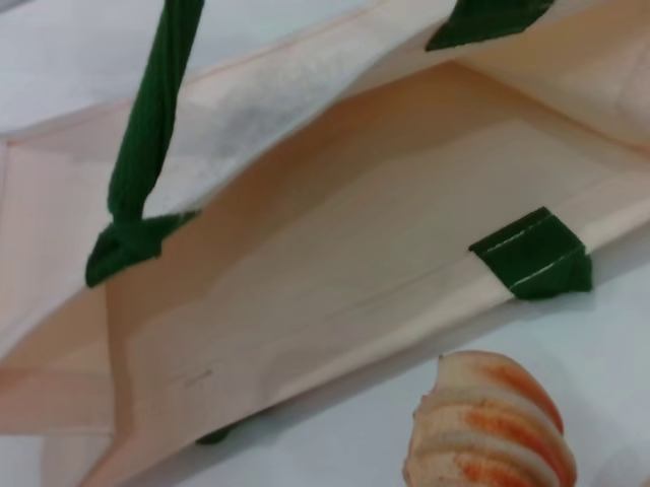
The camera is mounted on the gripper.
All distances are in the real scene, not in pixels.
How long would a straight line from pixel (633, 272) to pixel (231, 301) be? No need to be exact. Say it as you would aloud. eighteen centimetres
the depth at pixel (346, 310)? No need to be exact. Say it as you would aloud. twenty-seven centimetres
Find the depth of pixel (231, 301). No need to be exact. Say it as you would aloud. twenty-nine centimetres
